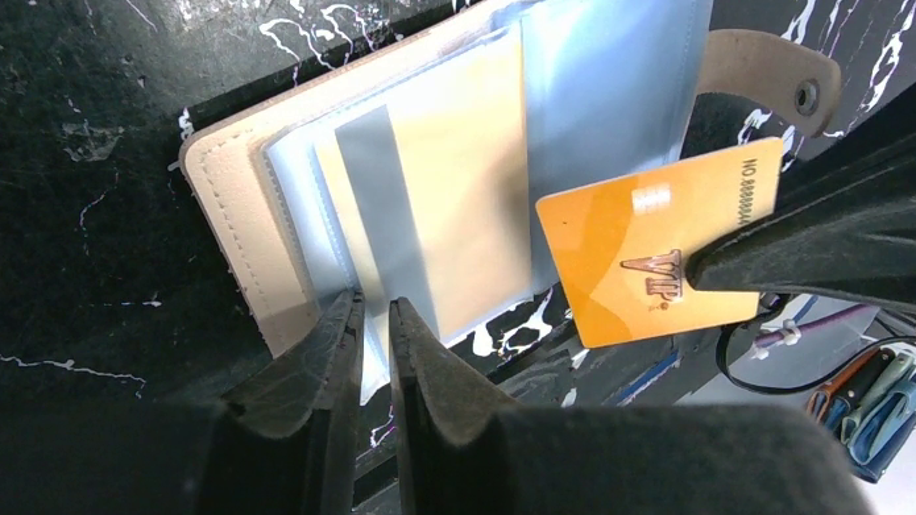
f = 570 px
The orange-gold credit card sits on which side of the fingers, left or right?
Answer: right
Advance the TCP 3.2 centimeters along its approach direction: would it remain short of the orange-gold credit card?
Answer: No
